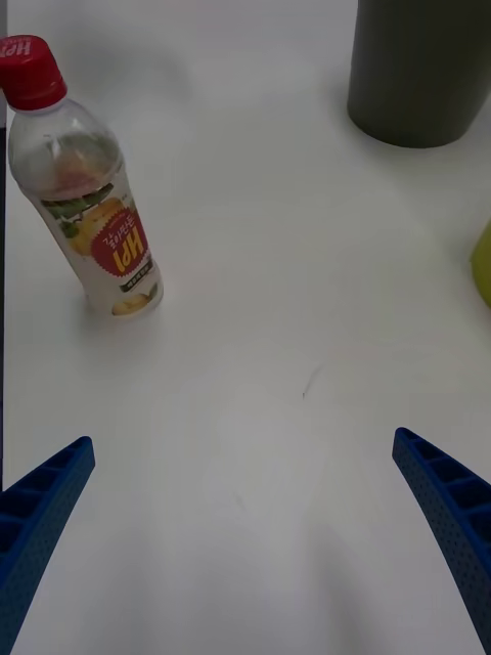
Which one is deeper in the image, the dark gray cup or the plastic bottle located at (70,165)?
dark gray cup

